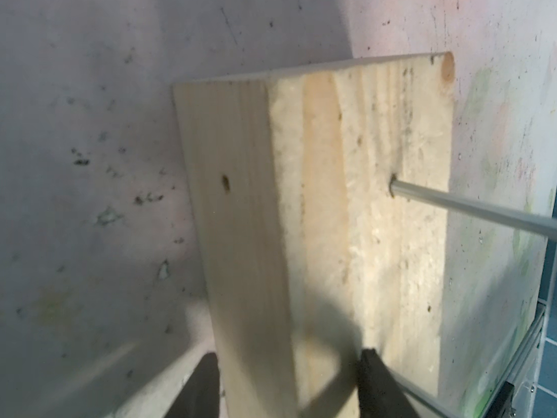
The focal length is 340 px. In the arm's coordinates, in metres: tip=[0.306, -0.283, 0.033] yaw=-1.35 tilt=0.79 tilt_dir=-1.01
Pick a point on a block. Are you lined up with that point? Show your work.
Block: at (317, 207)
Going straight down, the gripper lands at: (287, 357)
Offset right in the image ≈ -0.002 m
Offset up in the image ≈ 0.046 m
Image right, in the arm's axes = (cos(yaw), sin(yaw)) = (cos(-1.35), sin(-1.35)) = (0.219, -0.976)
Image up, in the arm's axes = (-sin(yaw), cos(yaw)) = (0.976, 0.219)
Move = offset right * image right + offset up * image up = -0.002 * (0.219, -0.976) + 0.046 * (0.976, 0.219) = (0.044, 0.012) m
New position = tip + move = (0.306, -0.283) + (0.044, 0.012) = (0.350, -0.271) m
Length of the move = sqrt(0.044^2 + 0.012^2) = 0.046 m
Lined up (within 0.02 m)? 0.046 >= 0.02, so no
